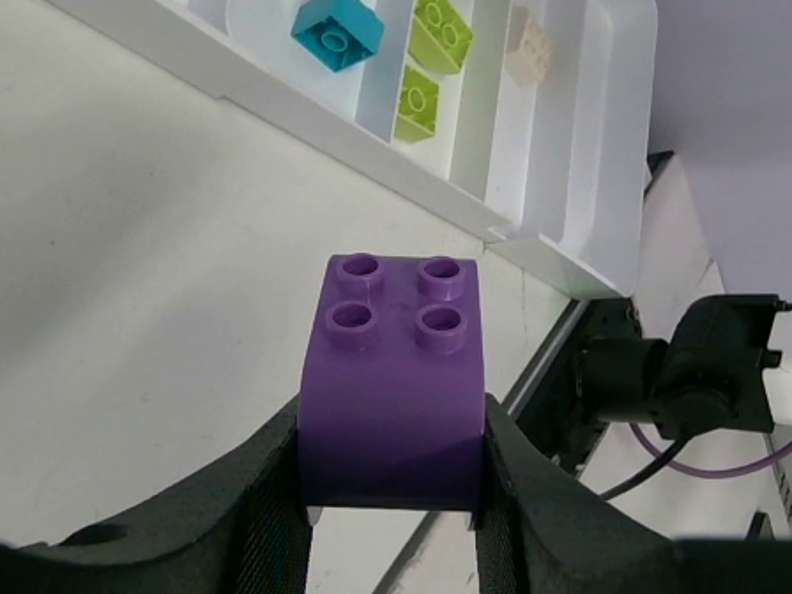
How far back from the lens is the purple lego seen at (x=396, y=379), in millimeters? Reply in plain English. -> The purple lego seen at (x=396, y=379) has a depth from the camera of 121 millimeters.
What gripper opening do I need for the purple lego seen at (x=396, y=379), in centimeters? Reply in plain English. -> In reality, the purple lego seen at (x=396, y=379) is 3.2 centimeters wide.
